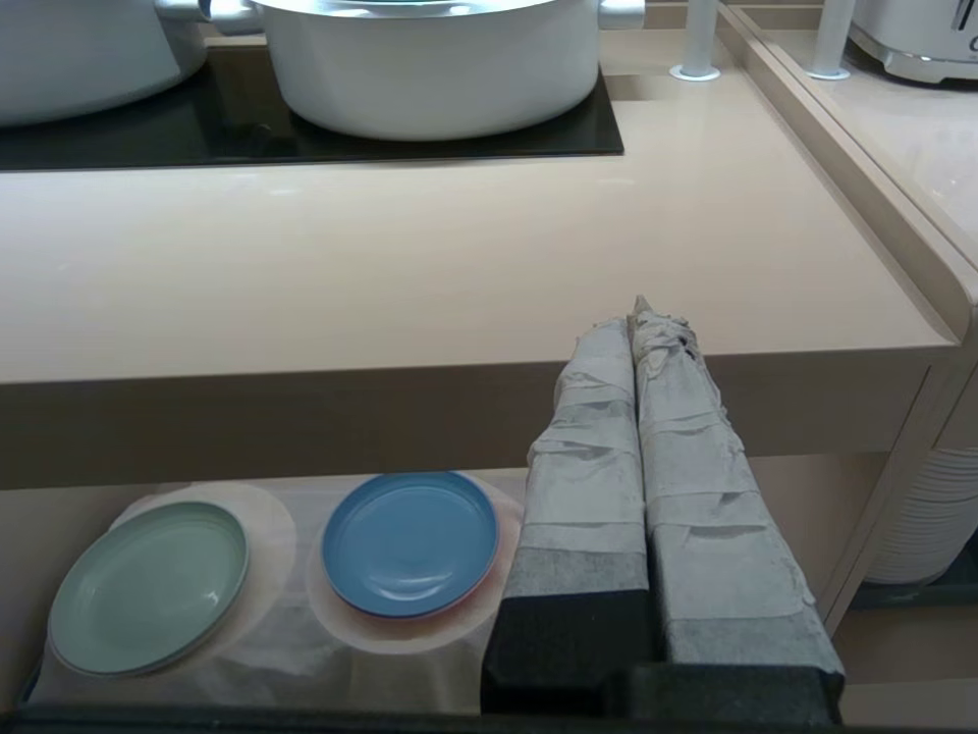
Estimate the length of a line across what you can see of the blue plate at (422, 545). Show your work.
True size ≈ 19.1 cm
Endpoints: (322, 545), (496, 545)
Size in the image = 496 − 322 = 174 px
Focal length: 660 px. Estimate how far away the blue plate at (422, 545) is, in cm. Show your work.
Distance from the camera = focal length × true size / size in the image = 660 × 19.1 / 174 = 72.4 cm
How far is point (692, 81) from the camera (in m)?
0.704
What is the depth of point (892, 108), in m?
0.654
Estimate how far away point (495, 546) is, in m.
0.722
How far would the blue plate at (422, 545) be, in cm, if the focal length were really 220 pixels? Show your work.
Distance from the camera = focal length × true size / size in the image = 220 × 19.1 / 174 = 24.1 cm
